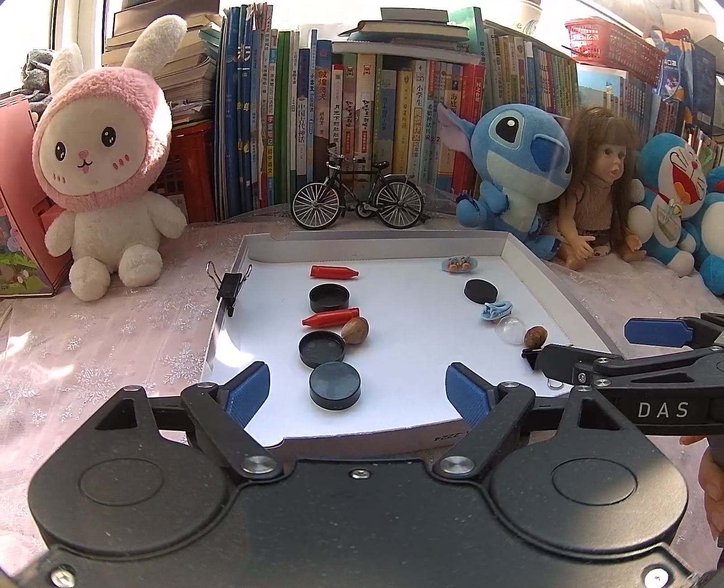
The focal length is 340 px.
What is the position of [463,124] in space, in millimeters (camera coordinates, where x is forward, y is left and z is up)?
(386, -133, 206)

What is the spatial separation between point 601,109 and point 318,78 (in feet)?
1.30

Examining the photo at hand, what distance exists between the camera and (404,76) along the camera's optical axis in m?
0.40

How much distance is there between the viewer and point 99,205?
0.852 feet

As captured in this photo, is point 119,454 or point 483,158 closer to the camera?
point 119,454

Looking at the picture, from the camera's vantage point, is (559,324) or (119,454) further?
(559,324)

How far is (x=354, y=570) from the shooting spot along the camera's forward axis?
0.04 m

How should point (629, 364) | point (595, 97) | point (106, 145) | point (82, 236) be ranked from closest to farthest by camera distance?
1. point (629, 364)
2. point (106, 145)
3. point (82, 236)
4. point (595, 97)

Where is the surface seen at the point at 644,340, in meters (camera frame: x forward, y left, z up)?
(0.181, -0.210, -0.041)

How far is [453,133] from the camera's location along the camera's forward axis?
408 millimetres

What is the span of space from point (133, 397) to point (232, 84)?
394 millimetres

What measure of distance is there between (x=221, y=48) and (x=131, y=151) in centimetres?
18.1

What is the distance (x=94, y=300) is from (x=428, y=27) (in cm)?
50.7

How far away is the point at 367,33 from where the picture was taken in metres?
0.34

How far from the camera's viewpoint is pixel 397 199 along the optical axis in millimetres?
442

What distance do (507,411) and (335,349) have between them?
176 mm

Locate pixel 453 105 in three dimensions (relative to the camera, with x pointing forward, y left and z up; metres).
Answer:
(0.423, -0.134, 0.258)

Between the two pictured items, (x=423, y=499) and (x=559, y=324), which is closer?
(x=423, y=499)

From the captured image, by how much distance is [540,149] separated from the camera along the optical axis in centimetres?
32.7

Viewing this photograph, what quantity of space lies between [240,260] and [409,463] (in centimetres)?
27.6

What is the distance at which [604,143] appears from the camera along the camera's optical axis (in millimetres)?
334

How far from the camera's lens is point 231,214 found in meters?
0.43

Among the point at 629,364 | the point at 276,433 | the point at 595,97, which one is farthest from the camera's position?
the point at 595,97
